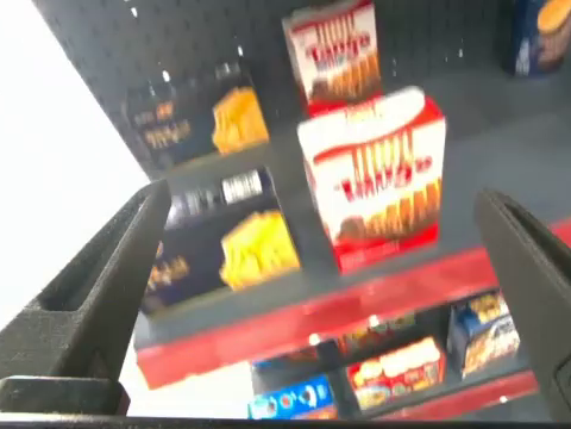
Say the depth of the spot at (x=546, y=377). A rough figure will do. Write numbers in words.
Three inches
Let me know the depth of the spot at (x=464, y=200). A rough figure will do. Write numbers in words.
Fifteen inches
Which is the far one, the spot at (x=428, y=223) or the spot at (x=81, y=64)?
The spot at (x=81, y=64)
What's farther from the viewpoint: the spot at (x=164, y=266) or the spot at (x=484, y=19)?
The spot at (x=484, y=19)
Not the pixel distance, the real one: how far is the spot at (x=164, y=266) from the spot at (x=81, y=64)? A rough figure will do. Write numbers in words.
Eleven inches
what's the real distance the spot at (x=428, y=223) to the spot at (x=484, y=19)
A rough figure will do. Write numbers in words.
Fourteen inches
